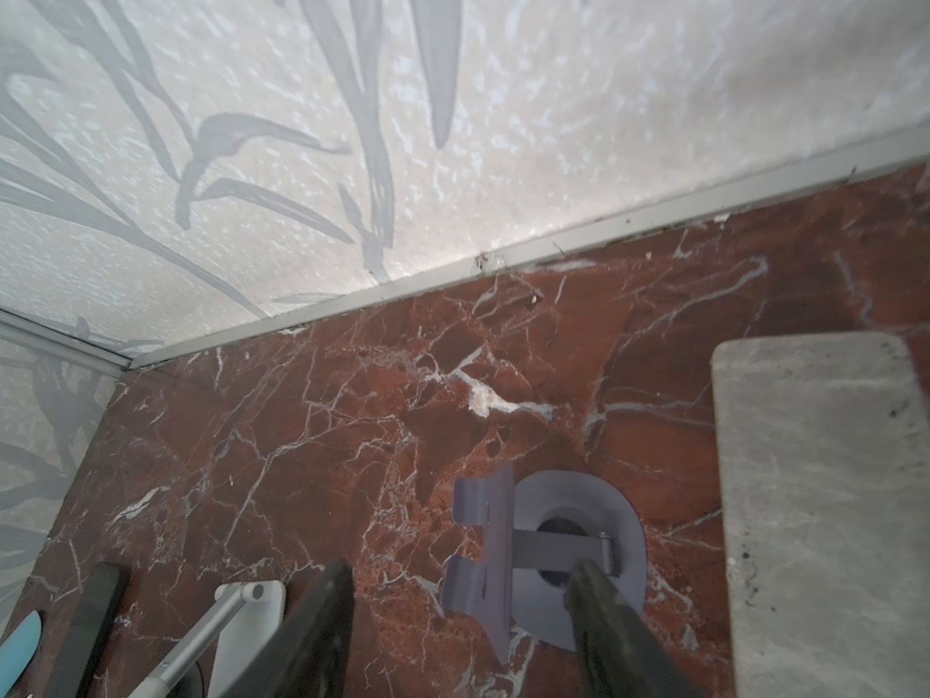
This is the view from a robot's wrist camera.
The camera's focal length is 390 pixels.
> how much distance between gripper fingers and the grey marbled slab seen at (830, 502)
Approximately 15.0 centimeters.
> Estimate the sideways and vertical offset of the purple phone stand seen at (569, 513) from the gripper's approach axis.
6.2 centimeters to the right; 8.6 centimeters down.
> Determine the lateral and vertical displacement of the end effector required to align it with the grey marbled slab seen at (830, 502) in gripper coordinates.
14.0 centimeters to the right; 2.5 centimeters down.
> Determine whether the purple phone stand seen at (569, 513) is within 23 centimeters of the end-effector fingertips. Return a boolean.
True
